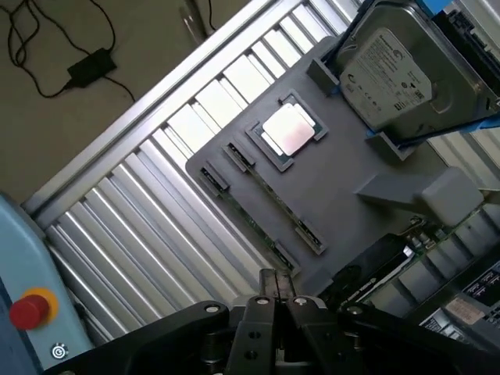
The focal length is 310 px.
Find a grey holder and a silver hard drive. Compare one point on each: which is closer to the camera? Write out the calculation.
Grey holder: at (343, 165), depth ≈ 32.0 cm
Silver hard drive: at (390, 74), depth ≈ 22.6 cm
Depths: 22.6 < 32.0
Answer: silver hard drive
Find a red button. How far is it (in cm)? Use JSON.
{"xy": [27, 310], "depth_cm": 27.1}
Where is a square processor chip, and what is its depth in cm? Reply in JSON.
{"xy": [291, 130], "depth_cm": 30.6}
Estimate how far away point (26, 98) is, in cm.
114.7
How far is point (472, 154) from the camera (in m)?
0.324
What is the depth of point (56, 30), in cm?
113.5
